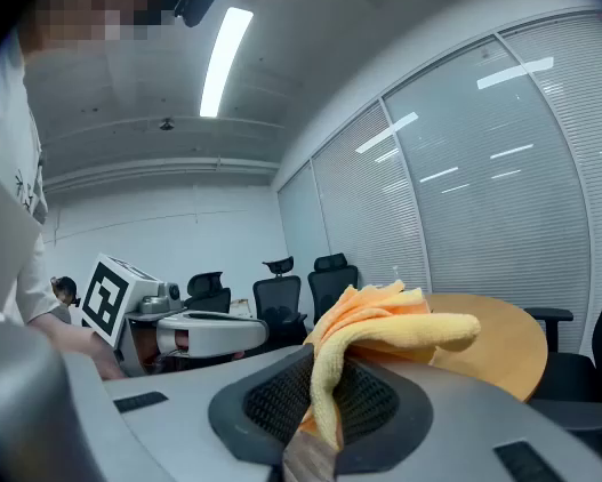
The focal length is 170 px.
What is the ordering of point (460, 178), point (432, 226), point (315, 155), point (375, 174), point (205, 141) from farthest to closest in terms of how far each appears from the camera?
1. point (205, 141)
2. point (315, 155)
3. point (375, 174)
4. point (432, 226)
5. point (460, 178)

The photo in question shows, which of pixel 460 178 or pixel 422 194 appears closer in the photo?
pixel 460 178

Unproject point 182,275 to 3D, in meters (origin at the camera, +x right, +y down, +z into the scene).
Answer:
(-1.778, 0.481, 2.325)

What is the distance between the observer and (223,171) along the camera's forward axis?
2.631m

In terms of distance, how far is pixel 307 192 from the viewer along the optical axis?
7.551ft

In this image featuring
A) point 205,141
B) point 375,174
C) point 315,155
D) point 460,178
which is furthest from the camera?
point 205,141

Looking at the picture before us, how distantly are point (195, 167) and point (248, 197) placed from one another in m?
0.980

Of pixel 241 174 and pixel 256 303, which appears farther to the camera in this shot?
pixel 241 174

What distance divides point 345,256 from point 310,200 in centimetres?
92.2

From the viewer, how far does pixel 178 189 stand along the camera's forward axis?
2.579 meters

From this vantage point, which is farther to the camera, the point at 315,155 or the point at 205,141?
the point at 205,141

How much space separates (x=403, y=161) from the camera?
45.51 inches

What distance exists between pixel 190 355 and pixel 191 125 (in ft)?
10.511

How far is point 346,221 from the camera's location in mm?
1750

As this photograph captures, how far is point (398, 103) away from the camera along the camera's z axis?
3.664 ft

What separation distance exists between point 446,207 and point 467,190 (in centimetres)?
18.5

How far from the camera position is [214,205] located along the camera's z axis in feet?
9.034

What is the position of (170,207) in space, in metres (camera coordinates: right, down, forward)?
(-2.078, -0.561, 2.471)

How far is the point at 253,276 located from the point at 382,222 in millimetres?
2111

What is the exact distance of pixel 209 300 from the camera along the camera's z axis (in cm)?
121.1

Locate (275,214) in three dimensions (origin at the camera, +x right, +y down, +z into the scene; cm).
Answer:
(-45.3, -48.2, 311.1)

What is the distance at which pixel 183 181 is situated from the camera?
2.633 meters

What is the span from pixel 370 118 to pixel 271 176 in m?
2.180
